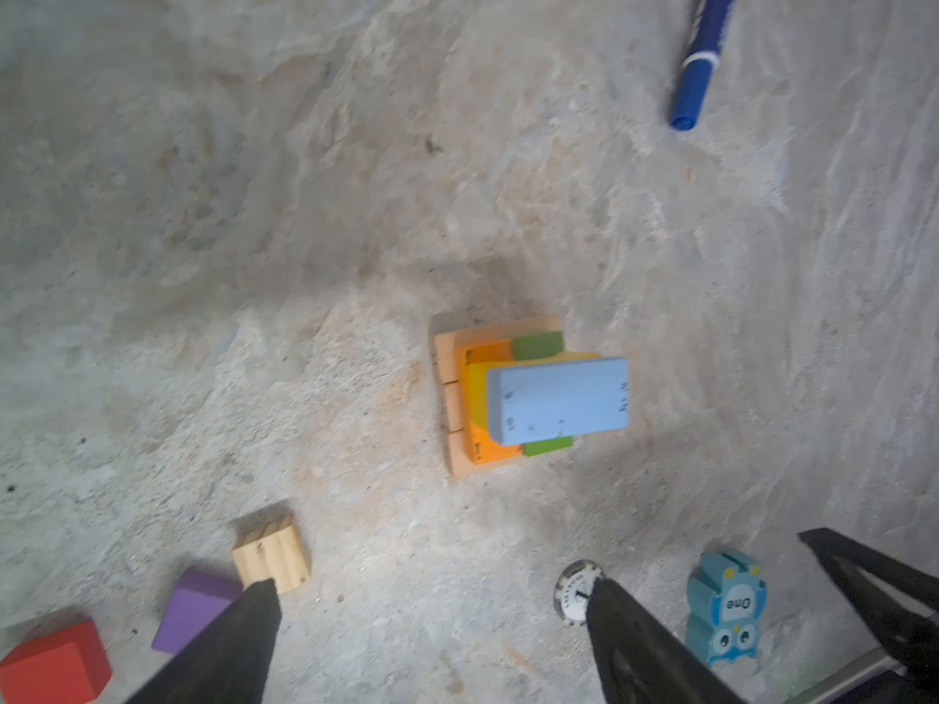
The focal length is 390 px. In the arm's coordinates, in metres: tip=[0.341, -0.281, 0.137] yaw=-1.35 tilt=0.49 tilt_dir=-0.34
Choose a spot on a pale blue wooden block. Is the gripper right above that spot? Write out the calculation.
Pale blue wooden block: pixel (557, 399)
Where the gripper would land: (364, 461)
Gap right in the image ≈ 0.071 m
Gap up in the image ≈ 0.037 m
Image right, in the arm's axes = (cos(yaw), sin(yaw)) = (cos(-1.35), sin(-1.35)) = (0.219, -0.976)
Image up, in the arm's axes = (-sin(yaw), cos(yaw)) = (0.976, 0.219)
Move = gap right × image right + gap up × image up = 0.071 × (0.219, -0.976) + 0.037 × (0.976, 0.219) = (0.052, -0.061) m
Target = tip + move = (0.341, -0.281) + (0.052, -0.061) = (0.393, -0.342) m
Distance to move = √(0.052² + (-0.061)²) = 0.080 m
Lined up (within 0.02 m)? 0.080 ≥ 0.02, so no
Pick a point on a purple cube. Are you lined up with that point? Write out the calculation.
Purple cube: pixel (205, 595)
Where the gripper would land: (364, 461)
Gap right in the image ≈ -0.077 m
Gap up in the image ≈ -0.051 m
Image right, in the arm's axes = (cos(yaw), sin(yaw)) = (cos(-1.35), sin(-1.35)) = (0.219, -0.976)
Image up, in the arm's axes = (-sin(yaw), cos(yaw)) = (0.976, 0.219)
Move = gap right × image right + gap up × image up = -0.077 × (0.219, -0.976) + (-0.051) × (0.976, 0.219) = (-0.067, 0.064) m
Target = tip + move = (0.341, -0.281) + (-0.067, 0.064) = (0.274, -0.217) m
Distance to move = √((-0.067)² + 0.064²) = 0.093 m
Lined up (within 0.02 m)? 0.093 ≥ 0.02, so no
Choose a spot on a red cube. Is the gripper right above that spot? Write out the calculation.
Red cube: pixel (56, 670)
Where the gripper would land: (364, 461)
Gap right in the image ≈ -0.138 m
Gap up in the image ≈ -0.076 m
Image right, in the arm's axes = (cos(yaw), sin(yaw)) = (cos(-1.35), sin(-1.35)) = (0.219, -0.976)
Image up, in the arm's axes = (-sin(yaw), cos(yaw)) = (0.976, 0.219)
Move = gap right × image right + gap up × image up = -0.138 × (0.219, -0.976) + (-0.076) × (0.976, 0.219) = (-0.104, 0.118) m
Target = tip + move = (0.341, -0.281) + (-0.104, 0.118) = (0.237, -0.163) m
Distance to move = √((-0.104)² + 0.118²) = 0.157 m
Lined up (within 0.02 m)? 0.157 ≥ 0.02, so no
